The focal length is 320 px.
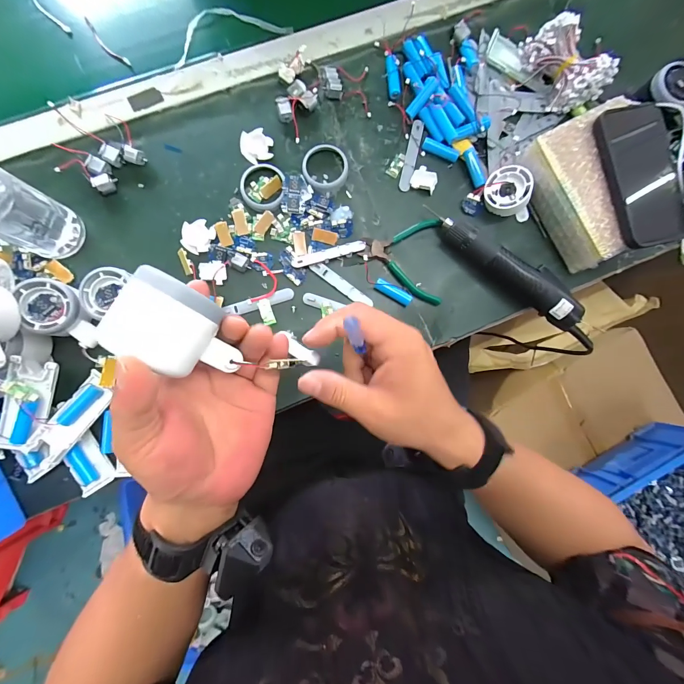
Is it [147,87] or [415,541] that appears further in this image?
[147,87]

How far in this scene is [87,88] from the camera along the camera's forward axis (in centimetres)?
40.7

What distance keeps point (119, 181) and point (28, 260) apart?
0.140 m

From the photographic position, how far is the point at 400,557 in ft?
0.924

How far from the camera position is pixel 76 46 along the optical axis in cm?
40.1

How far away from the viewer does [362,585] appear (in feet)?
0.829

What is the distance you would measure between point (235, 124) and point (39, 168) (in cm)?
23.4

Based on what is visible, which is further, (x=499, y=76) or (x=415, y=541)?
(x=499, y=76)

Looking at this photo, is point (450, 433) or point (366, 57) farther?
point (366, 57)

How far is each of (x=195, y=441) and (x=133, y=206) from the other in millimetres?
343

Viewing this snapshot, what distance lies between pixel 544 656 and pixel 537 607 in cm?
4.1

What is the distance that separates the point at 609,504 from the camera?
0.304 meters

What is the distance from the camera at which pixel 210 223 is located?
0.404m

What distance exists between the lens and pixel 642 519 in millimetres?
717

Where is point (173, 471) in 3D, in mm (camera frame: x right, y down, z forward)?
(-103, 79, 198)

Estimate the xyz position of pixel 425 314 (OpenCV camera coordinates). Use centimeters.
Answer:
(10.7, -3.6, 41.8)

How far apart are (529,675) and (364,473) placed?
10.64 inches

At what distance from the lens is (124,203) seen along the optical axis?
40.3 cm

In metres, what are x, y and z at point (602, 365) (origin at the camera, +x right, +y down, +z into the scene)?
(0.652, 0.059, 0.812)

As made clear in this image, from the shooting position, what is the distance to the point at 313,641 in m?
0.222

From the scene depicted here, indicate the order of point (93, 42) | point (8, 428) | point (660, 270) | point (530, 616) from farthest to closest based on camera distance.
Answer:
point (660, 270) → point (93, 42) → point (8, 428) → point (530, 616)

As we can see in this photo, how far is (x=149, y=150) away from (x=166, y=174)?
3.5cm

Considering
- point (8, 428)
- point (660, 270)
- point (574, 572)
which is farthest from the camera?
point (660, 270)
